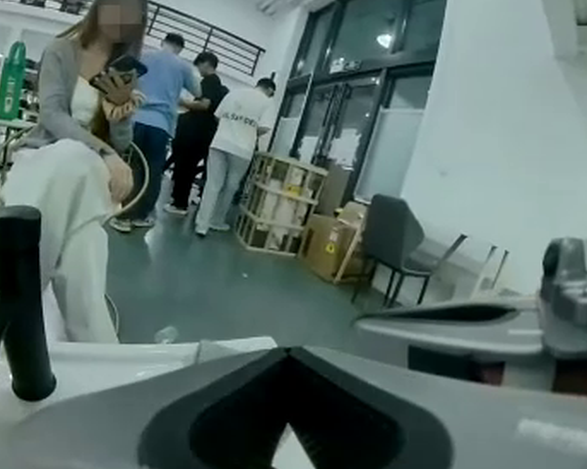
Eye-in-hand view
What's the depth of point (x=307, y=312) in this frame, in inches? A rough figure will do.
Maybe 61 inches.
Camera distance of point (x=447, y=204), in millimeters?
Point (x=447, y=204) sits about 2034 millimeters away.
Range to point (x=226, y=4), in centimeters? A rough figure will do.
The depth is 420 centimeters.
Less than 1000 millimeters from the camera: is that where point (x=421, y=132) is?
No
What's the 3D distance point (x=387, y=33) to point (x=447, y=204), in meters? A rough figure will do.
Looks like 2.75 meters.
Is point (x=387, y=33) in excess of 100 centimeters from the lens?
Yes
